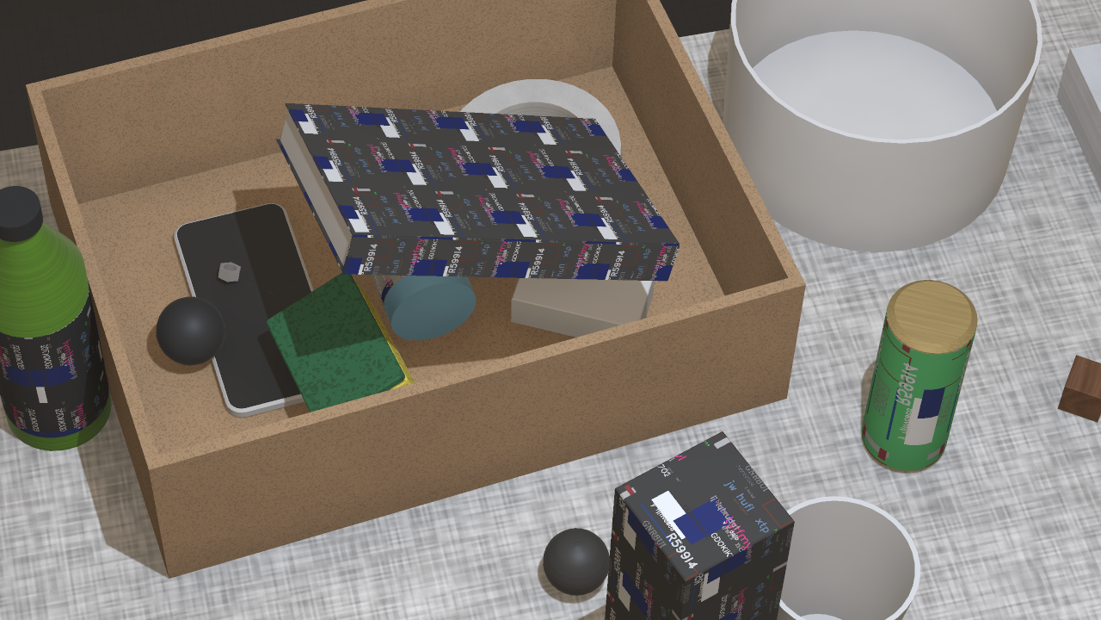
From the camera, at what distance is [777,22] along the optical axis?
1.815m

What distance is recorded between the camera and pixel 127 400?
4.974 ft

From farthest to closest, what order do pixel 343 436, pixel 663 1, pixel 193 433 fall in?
pixel 663 1 > pixel 193 433 > pixel 343 436

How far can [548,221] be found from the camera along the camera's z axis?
5.075 feet

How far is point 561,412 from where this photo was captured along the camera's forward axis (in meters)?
1.592

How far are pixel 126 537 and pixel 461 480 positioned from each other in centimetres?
20.4

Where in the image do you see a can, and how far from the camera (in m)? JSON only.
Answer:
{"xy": [918, 374], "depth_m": 1.554}

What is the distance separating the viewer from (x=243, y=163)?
5.810 feet

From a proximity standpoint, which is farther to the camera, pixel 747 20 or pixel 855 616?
pixel 747 20

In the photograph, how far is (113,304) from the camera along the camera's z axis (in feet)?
5.578

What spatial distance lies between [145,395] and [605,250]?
1.045 feet

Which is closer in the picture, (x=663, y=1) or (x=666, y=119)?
(x=666, y=119)

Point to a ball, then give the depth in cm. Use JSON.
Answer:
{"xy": [190, 331], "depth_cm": 163.6}

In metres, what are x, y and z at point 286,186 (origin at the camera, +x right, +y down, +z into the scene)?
(-0.175, -0.082, 1.760)

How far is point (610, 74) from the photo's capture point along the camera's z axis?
1824 mm

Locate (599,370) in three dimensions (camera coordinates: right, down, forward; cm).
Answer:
(2.9, 3.6, 157.1)

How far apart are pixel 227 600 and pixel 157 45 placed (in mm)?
1556

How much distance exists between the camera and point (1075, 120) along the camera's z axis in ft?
5.900

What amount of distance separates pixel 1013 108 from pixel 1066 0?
232 millimetres
